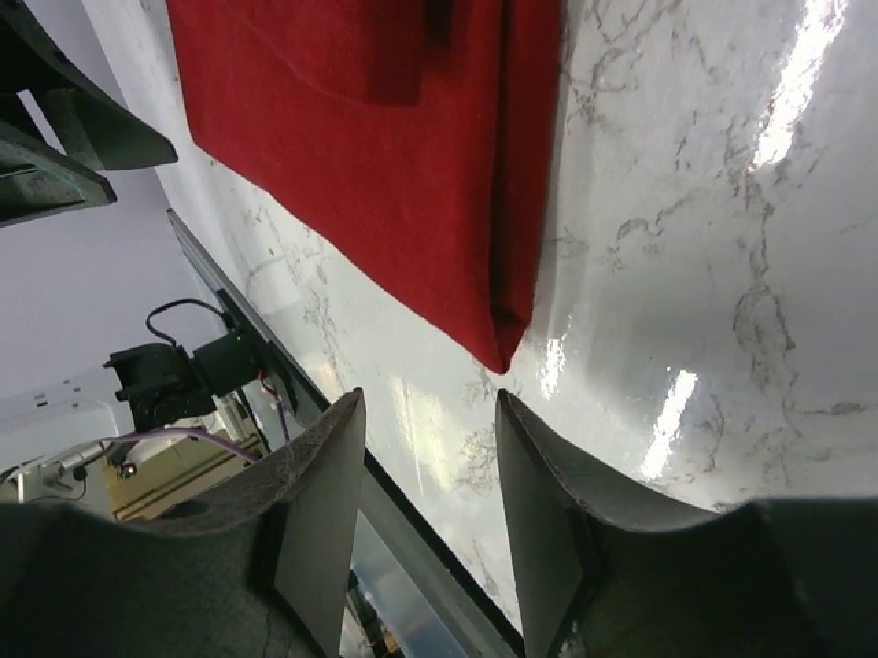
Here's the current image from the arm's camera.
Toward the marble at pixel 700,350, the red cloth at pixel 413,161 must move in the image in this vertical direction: down.
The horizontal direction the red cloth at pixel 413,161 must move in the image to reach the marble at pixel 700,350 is right.
